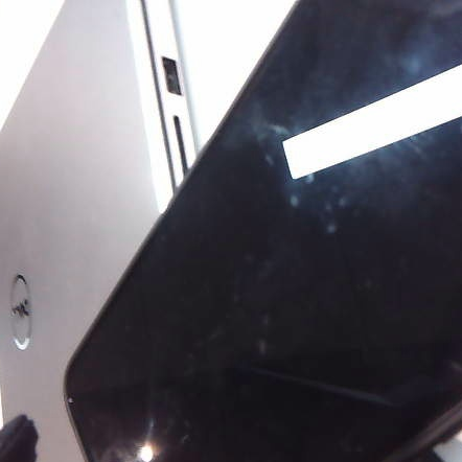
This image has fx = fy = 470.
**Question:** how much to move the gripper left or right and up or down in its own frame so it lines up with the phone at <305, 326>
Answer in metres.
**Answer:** right by 0.018, up by 0.020

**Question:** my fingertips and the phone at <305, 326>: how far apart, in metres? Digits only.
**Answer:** 0.029

